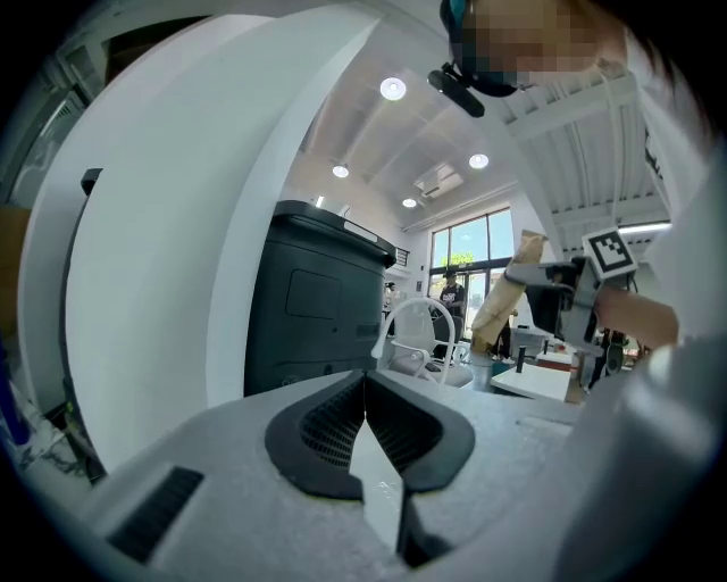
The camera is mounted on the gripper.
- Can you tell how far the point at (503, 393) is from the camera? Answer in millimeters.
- 711 millimeters
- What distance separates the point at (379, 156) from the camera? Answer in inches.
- 175.0 inches
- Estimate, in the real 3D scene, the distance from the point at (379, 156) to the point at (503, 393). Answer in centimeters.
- 587.6 centimeters
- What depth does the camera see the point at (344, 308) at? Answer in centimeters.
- 54.3 centimeters
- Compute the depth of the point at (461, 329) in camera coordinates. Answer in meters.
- 2.020 meters
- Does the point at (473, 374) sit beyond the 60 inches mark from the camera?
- no
